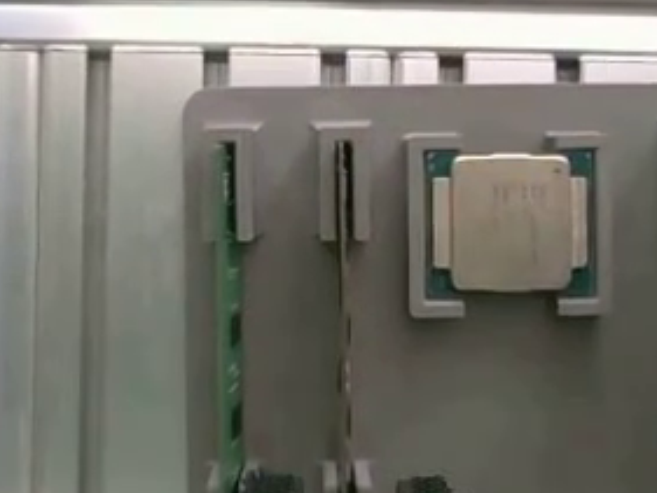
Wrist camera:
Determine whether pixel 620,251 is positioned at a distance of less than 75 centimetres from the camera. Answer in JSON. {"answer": true}
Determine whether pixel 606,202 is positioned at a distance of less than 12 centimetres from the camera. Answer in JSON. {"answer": false}
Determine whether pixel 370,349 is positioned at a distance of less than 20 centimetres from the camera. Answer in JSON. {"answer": false}
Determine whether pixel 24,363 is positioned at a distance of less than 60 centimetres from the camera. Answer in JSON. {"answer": true}
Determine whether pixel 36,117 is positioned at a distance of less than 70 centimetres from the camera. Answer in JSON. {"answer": true}
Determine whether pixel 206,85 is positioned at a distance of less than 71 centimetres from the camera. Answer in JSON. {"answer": true}
